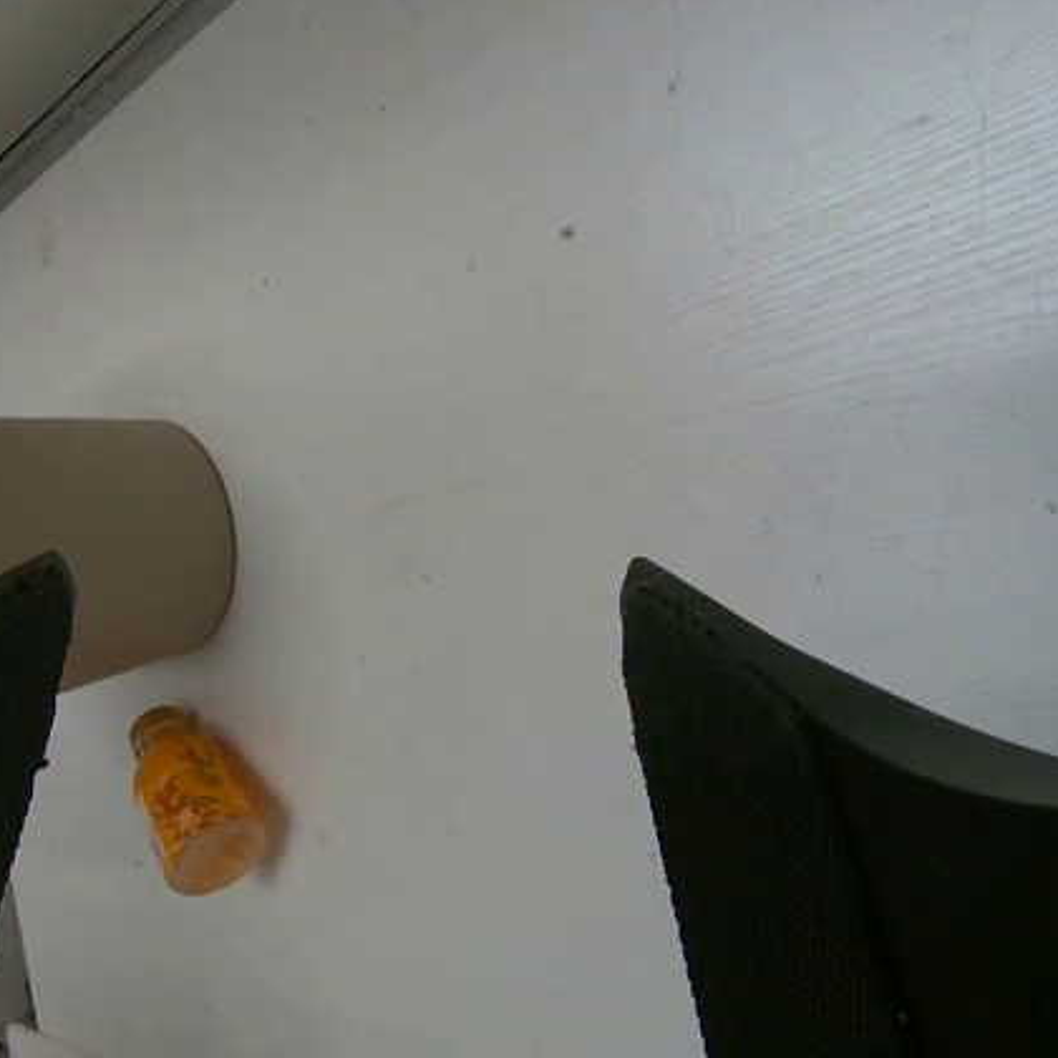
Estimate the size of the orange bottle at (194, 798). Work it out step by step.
True size ~ 12.0 cm
Endpoints: (160, 708), (227, 885)
Apparent size = sqrt((227 - 160)**2 + (885 - 708)**2) = 189 px
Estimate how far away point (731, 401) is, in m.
0.395
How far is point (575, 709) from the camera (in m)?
0.457
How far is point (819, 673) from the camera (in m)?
0.097
